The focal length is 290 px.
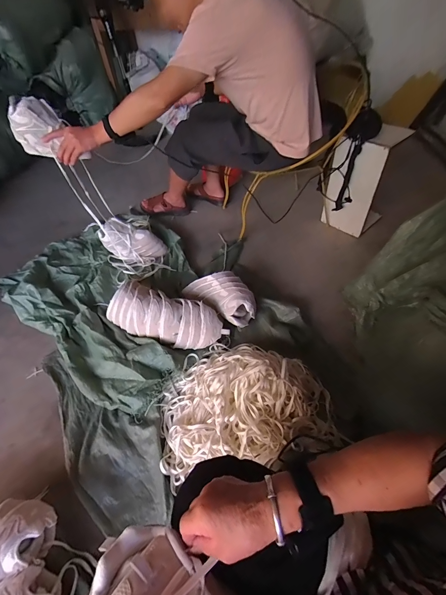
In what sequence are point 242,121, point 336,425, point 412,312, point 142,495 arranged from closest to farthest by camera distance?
point 412,312 → point 142,495 → point 336,425 → point 242,121

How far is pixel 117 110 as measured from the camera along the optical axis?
87.9 cm

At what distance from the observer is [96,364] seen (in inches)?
37.98

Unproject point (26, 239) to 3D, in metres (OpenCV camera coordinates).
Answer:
(-1.005, -0.296, 1.472)

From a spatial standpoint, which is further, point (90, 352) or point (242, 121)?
point (242, 121)

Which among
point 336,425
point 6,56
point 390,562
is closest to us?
point 390,562

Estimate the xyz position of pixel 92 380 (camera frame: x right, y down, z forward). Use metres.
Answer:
(-0.413, 0.262, 0.915)

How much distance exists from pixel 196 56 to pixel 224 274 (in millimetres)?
645

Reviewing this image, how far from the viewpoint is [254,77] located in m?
0.93

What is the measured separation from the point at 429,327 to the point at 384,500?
355 mm

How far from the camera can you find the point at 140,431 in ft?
2.74

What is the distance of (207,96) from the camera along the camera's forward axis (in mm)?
1297

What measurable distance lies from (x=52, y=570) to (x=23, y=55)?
8.765 feet

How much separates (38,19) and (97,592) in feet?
8.94

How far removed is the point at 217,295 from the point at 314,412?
0.49 metres

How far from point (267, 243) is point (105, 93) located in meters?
1.96

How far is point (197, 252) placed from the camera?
4.601 feet

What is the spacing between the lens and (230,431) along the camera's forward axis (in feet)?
2.53

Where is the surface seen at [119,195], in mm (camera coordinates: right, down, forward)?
(-647, -640, 1803)

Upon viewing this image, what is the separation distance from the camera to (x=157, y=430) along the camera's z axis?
0.82m

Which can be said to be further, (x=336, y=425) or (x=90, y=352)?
(x=90, y=352)

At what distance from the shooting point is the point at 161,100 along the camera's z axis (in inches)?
32.71

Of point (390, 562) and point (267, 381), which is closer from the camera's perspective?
point (390, 562)
